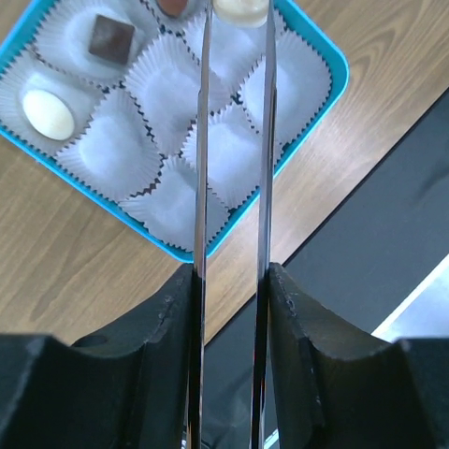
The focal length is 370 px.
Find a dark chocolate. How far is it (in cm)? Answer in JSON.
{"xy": [112, 35], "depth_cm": 26.0}
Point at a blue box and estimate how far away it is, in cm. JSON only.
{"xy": [21, 35], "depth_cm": 22.7}
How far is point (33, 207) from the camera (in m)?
0.294
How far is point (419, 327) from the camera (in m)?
0.374
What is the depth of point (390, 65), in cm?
31.3
